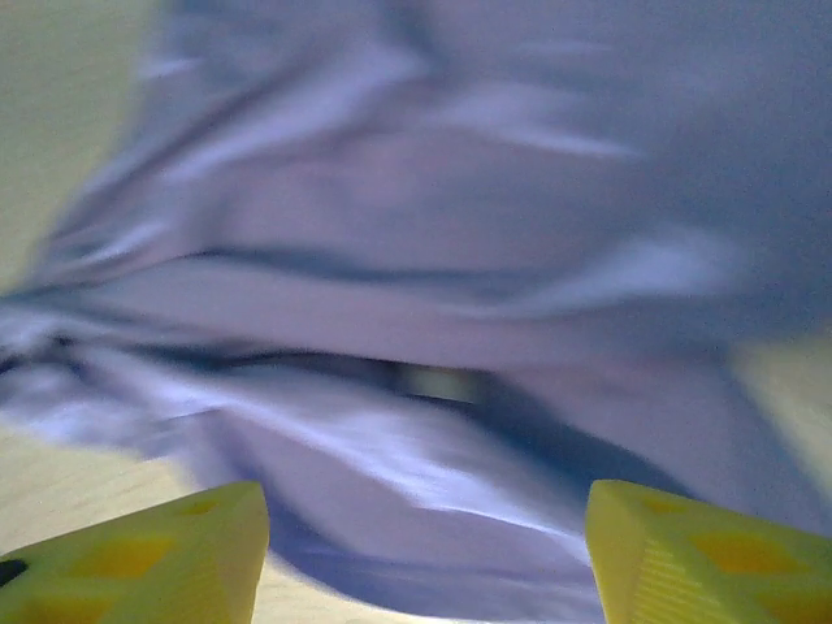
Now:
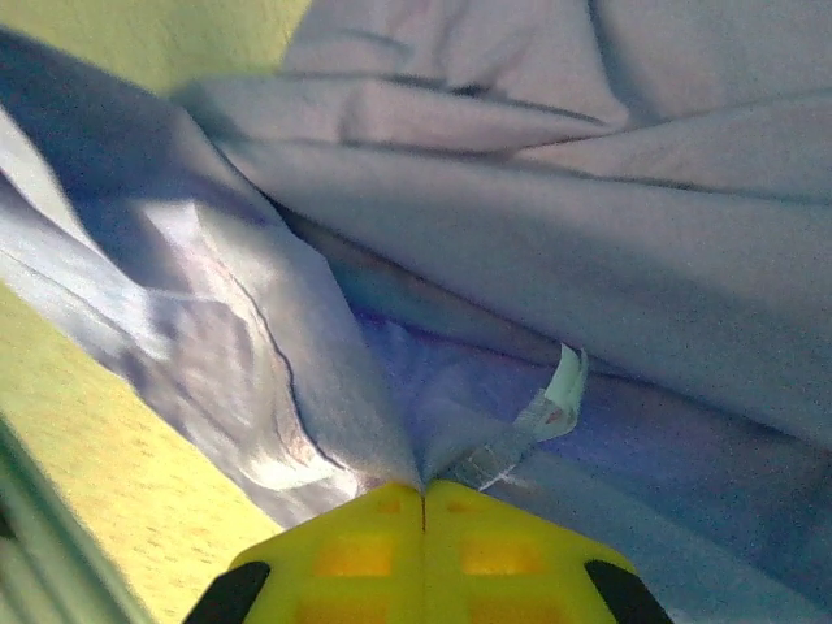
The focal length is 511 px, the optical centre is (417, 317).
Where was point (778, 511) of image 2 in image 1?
hidden
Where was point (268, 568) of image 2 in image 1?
on the gripper
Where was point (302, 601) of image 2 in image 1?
on the gripper
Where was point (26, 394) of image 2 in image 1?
out of view
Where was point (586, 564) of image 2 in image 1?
on the gripper
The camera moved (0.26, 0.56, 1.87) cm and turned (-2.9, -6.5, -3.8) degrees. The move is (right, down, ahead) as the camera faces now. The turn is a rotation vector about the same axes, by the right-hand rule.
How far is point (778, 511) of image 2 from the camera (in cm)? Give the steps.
Same point in image 1: hidden, so can't triangulate
Depth by eye ≈ 16.0 cm
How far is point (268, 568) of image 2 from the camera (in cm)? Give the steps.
Same point in image 1: it moves with the camera, so can't triangulate
Depth by eye ≈ 6.2 cm
